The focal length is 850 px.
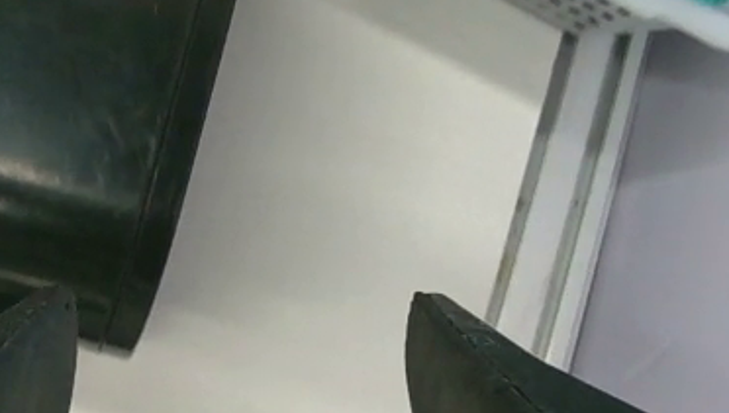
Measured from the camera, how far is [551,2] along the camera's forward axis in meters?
0.410

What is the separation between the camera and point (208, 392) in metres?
0.366

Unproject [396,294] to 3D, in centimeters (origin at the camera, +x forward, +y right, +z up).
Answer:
(40.2, 1.4, -4.1)

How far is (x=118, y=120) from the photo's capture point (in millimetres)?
187

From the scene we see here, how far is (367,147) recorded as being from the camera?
40.7 centimetres

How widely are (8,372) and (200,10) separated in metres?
0.114

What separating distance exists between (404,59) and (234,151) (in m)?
0.097

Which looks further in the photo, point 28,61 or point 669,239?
point 669,239

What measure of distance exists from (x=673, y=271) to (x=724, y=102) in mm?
89

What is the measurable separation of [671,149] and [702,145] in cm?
2.2

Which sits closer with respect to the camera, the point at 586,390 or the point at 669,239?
the point at 586,390

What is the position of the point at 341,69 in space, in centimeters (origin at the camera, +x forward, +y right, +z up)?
(40.8, -1.2, 6.5)

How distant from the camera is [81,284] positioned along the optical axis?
0.615 ft

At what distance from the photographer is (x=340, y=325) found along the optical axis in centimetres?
39.0

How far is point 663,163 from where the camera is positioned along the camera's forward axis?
1.539 ft

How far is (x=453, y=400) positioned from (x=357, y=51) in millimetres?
309

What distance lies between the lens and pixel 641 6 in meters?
0.342

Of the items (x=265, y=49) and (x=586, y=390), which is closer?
(x=586, y=390)

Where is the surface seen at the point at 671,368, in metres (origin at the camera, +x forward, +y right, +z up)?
(0.411, 0.139, -0.075)

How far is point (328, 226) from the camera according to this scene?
15.55 inches

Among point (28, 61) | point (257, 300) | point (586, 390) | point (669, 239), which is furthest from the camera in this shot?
point (669, 239)

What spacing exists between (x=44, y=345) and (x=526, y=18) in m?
0.365

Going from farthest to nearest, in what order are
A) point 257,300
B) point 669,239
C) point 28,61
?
1. point 669,239
2. point 257,300
3. point 28,61
